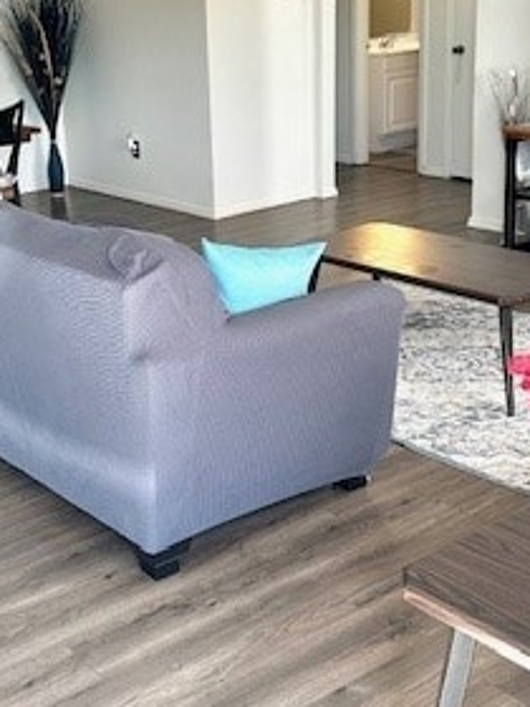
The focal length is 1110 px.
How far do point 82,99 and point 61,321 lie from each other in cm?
532

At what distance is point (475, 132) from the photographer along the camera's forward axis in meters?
6.50

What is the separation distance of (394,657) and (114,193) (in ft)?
18.4

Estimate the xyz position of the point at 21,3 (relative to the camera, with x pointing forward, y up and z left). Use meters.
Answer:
(7.63, 2.51, 1.74)

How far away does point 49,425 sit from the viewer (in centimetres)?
325

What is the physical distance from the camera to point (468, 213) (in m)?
6.97

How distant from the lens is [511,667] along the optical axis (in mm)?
2760

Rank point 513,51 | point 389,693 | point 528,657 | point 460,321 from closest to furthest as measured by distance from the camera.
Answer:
1. point 528,657
2. point 389,693
3. point 460,321
4. point 513,51

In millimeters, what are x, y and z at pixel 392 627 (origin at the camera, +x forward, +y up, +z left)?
(2884, -672, -309)

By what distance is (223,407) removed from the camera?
300 cm

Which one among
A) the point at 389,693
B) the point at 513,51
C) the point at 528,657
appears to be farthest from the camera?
the point at 513,51

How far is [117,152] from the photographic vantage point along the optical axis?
7.77 m

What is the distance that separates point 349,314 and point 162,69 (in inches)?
171

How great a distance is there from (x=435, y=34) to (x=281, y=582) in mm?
5715

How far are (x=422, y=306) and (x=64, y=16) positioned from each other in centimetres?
377

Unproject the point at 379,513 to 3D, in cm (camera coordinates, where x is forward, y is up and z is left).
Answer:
(344, -47, -34)

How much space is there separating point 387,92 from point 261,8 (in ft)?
7.51

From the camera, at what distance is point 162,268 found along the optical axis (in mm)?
2788

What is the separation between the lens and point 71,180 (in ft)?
27.2

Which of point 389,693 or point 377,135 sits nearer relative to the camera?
point 389,693

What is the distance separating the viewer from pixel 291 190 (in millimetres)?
7418

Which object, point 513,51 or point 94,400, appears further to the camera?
point 513,51

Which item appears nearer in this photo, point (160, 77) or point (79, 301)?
point (79, 301)
